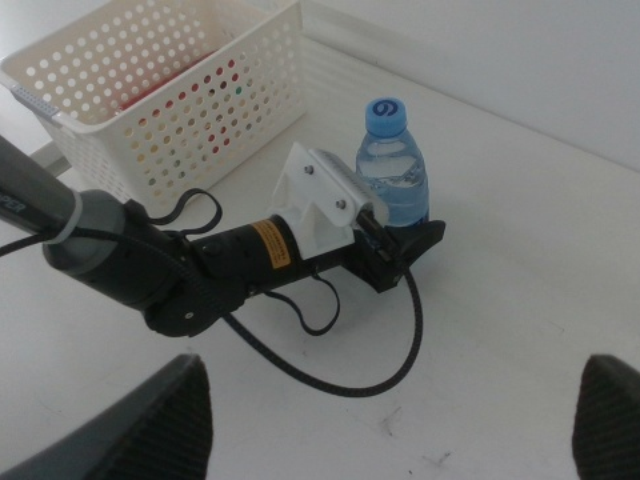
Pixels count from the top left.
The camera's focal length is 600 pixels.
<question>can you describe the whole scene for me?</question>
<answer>a robot arm with a white bracket on its end is at a small clear bottle with a blue cap, on a pale, slightly scuffed surface. a white plastic basket full of round holes sits behind the arm, with some colourful things showing through it. dark, blurry gripper fingers poke in at the bottom corners, and there's a plain pale wall at the back.</answer>
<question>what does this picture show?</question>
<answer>a black and grey robot arm with a cable running along it is reaching toward a clear plastic bottle with a blue cap on a white surface, with a white basket nearby.</answer>
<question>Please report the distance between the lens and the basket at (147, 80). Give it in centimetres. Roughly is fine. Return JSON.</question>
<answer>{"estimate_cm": 74}</answer>
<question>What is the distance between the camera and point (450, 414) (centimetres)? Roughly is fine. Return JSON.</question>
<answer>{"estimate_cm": 47}</answer>
